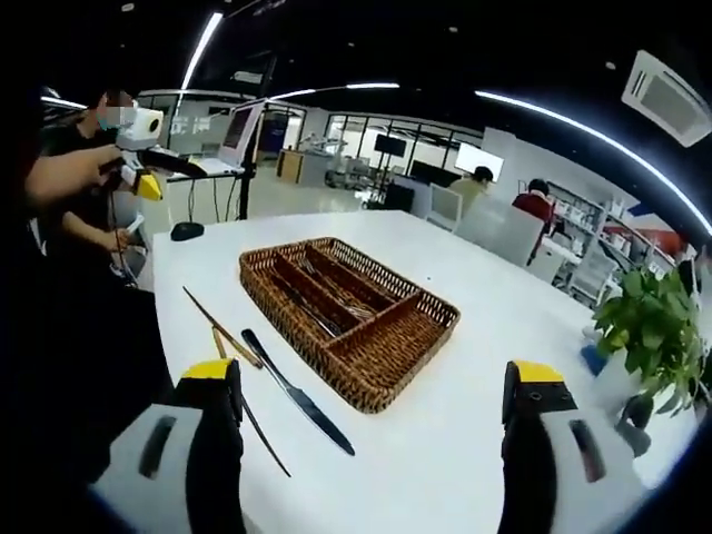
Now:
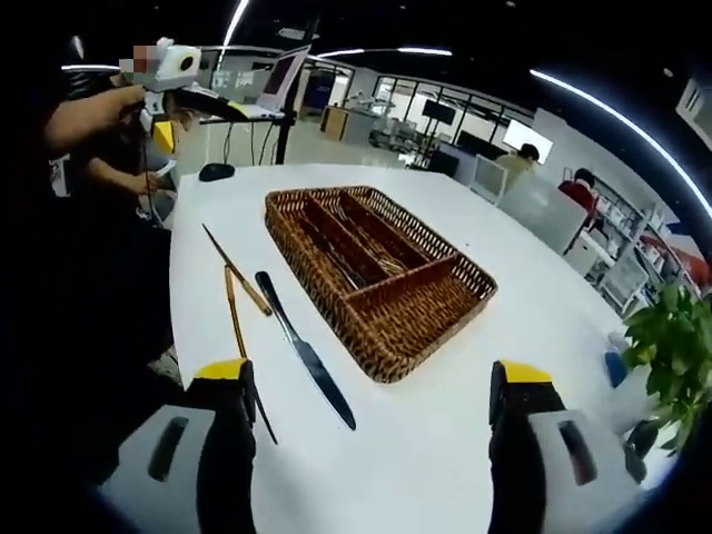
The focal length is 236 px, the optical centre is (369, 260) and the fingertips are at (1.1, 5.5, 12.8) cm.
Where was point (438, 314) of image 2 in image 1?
[410, 347]
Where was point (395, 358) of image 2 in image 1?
[377, 391]
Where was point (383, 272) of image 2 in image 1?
[354, 318]
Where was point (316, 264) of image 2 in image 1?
[295, 318]
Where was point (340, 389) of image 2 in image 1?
[335, 424]
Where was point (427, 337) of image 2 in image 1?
[402, 369]
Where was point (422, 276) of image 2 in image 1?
[390, 316]
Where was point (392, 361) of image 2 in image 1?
[374, 393]
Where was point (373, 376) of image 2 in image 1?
[361, 409]
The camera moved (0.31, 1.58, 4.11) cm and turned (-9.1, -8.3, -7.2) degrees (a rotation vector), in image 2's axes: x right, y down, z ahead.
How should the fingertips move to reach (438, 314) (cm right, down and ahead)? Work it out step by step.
In image 1: (410, 347)
Lens distortion: small
Corrected for the turn = (410, 347) rotated by (9.1, 8.3, 7.2) degrees = (435, 315)
Shift in x = 435 - 438 = -3 px, too small to triangulate
Depth by eye ≈ 32.5 cm
Right of the camera ≈ 10.1 cm
Down from the camera ≈ 7.8 cm
From the fingertips = (right, down, depth) - fingertips = (10.1, 7.8, 32.5) - (1.1, 5.5, 12.8) = (9.0, 2.3, 19.7) cm
Between the fingers? no
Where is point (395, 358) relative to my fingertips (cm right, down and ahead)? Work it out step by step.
In image 1: (377, 391)
Lens distortion: too large to triangulate
Depth by eye ≈ 20.0 cm
Right of the camera ≈ 2.4 cm
Down from the camera ≈ 8.9 cm
From the fingertips = (right, down, depth) - fingertips = (2.4, 8.9, 20.0) - (1.1, 5.5, 12.8) = (1.3, 3.4, 7.2) cm
Between the fingers? no
